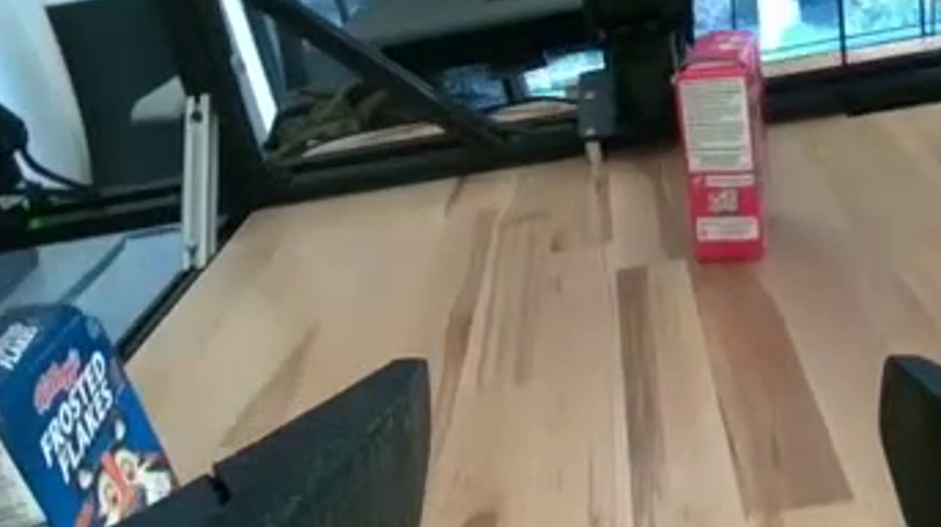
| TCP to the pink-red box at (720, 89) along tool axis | 0.400 meters |
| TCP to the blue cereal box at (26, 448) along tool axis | 0.157 meters |
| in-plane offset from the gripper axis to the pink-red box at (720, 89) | 0.065 meters to the right and 0.041 meters down |
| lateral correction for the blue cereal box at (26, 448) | Left |
